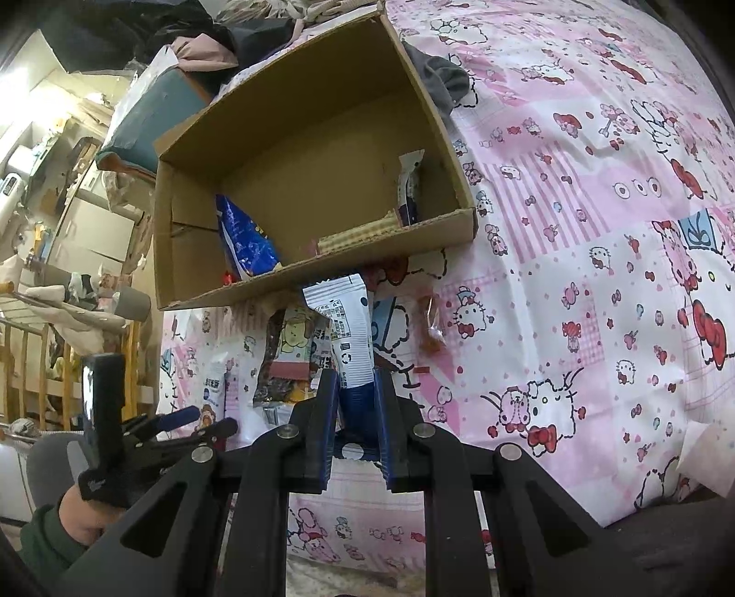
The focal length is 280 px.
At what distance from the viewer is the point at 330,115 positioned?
25.4cm

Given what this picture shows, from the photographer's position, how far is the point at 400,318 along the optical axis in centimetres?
22.1

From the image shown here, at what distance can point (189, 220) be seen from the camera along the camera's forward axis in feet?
0.91

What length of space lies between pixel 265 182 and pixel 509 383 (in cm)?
31.1

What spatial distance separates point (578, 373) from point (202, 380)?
37.9 centimetres

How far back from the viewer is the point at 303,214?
0.888 ft

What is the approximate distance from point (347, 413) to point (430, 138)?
0.751ft

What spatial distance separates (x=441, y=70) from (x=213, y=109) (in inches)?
9.54

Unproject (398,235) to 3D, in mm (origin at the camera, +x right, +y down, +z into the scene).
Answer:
(22, -36, 143)

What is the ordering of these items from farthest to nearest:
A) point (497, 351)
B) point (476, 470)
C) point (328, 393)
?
point (497, 351) > point (328, 393) > point (476, 470)

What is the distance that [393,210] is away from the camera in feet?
0.74

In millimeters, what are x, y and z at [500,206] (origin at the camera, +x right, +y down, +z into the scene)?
(117, -81, 200)

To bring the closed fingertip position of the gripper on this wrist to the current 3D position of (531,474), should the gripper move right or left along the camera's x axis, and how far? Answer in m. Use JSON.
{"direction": "right", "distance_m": 0.044}

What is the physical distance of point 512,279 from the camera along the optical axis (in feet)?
0.60

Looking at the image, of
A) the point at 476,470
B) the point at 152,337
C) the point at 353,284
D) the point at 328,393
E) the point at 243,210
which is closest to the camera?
the point at 476,470

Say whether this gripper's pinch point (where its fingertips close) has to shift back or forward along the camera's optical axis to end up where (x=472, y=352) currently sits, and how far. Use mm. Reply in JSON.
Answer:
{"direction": "forward", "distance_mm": 57}

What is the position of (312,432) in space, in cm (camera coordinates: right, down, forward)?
(-1.3, 3.8, 7.9)

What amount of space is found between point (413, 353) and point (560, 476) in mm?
148

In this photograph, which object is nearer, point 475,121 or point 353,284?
point 353,284

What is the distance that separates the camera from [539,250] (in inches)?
6.89

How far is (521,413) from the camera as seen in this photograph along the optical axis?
15.5 centimetres

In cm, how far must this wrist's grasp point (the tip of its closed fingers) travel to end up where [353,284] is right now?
4.8

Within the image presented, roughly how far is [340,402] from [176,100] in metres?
0.90

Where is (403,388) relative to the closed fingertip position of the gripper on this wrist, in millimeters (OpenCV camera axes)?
(34, 26, 74)

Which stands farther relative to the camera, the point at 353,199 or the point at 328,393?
the point at 353,199

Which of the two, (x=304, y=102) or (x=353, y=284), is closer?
(x=353, y=284)

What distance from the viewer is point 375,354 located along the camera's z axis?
0.727 ft
